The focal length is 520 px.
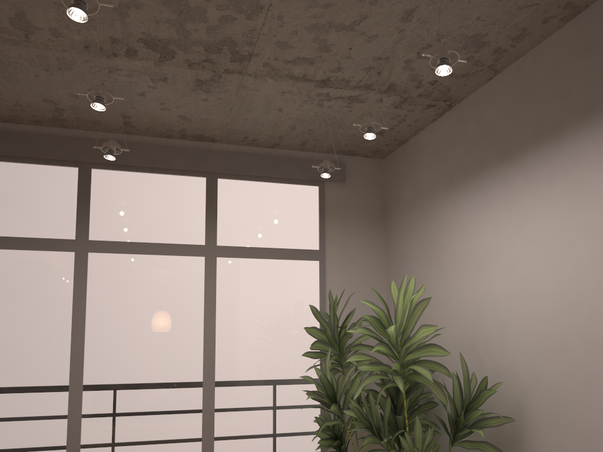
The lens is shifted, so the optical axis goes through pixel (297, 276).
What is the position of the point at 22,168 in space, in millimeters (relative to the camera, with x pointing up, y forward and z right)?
(851, 4078, -2157)

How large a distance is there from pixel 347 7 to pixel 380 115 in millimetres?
1386

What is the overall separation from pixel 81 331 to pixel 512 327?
3.13 metres

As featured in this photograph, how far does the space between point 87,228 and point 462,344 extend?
3006mm

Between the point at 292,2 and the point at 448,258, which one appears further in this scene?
the point at 448,258

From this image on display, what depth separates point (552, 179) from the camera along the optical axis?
9.37 feet

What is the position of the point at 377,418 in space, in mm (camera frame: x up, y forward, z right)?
(-851, 3119, 476)

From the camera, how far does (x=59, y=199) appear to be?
162 inches

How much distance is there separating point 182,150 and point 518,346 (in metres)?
3.02

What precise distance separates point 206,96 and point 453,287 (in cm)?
222

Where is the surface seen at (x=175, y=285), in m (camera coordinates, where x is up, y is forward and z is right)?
(-0.08, 4.30, -1.01)

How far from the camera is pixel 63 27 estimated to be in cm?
281

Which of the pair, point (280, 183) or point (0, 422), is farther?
point (280, 183)

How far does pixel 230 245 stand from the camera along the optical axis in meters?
4.47

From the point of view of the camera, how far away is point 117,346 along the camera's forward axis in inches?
163

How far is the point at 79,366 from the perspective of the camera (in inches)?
159

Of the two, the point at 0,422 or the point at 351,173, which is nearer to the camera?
the point at 0,422

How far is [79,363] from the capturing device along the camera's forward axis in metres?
4.04

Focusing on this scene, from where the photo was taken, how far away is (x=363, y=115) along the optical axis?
3.96 metres

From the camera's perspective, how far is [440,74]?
7.78 feet

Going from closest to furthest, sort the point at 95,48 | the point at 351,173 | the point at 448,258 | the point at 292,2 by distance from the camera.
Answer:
1. the point at 292,2
2. the point at 95,48
3. the point at 448,258
4. the point at 351,173

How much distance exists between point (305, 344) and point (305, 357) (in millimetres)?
112

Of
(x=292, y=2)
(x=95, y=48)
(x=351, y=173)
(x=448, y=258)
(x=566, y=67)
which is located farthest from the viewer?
(x=351, y=173)
